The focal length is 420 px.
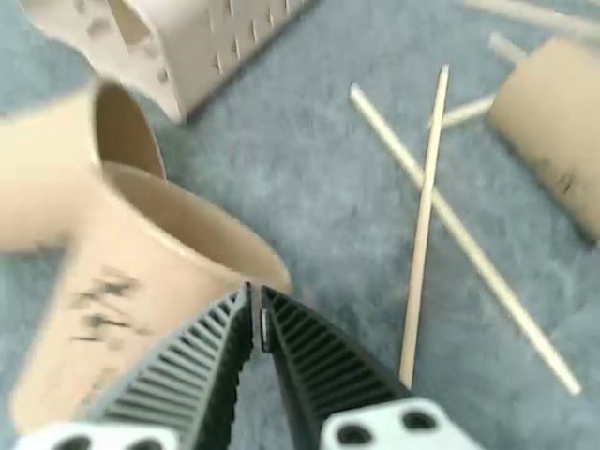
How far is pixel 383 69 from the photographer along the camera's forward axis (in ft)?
0.897

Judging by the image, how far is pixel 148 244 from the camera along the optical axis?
12.8 centimetres

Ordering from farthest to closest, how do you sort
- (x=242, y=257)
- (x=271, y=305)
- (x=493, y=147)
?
(x=493, y=147) → (x=242, y=257) → (x=271, y=305)

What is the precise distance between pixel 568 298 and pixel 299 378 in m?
0.174

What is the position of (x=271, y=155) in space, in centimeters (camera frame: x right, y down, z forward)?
(-1.6, -4.1, 24.5)

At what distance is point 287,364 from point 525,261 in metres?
0.167

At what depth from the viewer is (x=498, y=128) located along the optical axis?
0.248 meters

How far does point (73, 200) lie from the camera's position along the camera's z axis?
6.21 inches

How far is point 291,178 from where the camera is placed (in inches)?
9.37

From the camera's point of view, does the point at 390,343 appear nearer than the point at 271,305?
No

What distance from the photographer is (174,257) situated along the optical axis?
0.422 feet

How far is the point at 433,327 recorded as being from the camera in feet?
0.655

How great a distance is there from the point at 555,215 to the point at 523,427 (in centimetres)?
10.9

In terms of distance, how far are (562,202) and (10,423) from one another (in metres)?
0.282

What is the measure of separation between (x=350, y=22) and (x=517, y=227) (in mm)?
176

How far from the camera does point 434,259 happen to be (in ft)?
0.704

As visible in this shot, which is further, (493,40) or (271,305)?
(493,40)

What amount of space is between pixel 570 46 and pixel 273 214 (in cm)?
17.0

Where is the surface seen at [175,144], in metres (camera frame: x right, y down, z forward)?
(-0.072, -0.048, 0.250)

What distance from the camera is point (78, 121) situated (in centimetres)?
15.8

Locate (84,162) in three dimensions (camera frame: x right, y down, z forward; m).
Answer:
(-0.077, -0.023, 0.153)

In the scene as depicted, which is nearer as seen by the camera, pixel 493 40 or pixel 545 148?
pixel 545 148

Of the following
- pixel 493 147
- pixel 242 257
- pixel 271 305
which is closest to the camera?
pixel 271 305
